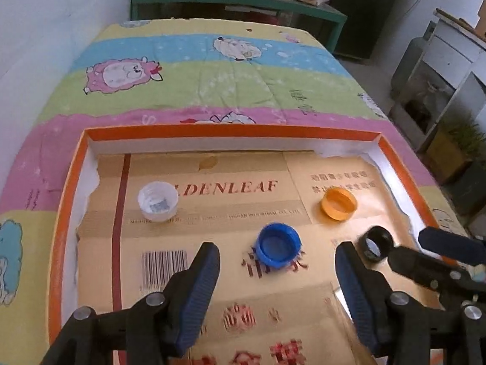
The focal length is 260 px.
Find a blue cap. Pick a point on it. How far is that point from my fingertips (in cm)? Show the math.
Where the fingertips would meet: pixel (279, 248), depth ≈ 13.1 cm
Blue cap: pixel (278, 242), depth ≈ 17.9 cm
Ahead = object depth - fingertip depth = 17.9 - 13.1 = 4.8 cm
Right of the fingertips ≈ -0.1 cm
Down from the fingertips ≈ 0.9 cm
Straight-line distance = sqrt(ahead^2 + right^2 + down^2) = sqrt(4.8^2 + (-0.1)^2 + 0.9^2) = 4.9 cm
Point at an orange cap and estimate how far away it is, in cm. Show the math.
Position in the image: (340, 204)
Edges: (323, 196), (354, 211)
Apparent size = sqrt((354 - 323)^2 + (211 - 196)^2) = 34 px
Actual size ≈ 3.0 cm
Depth = focal length * actual size / apparent size = 260 * 3.0 / 34 = 22.9 cm
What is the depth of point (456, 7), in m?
1.275
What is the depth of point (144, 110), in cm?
25.4
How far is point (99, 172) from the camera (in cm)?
18.7
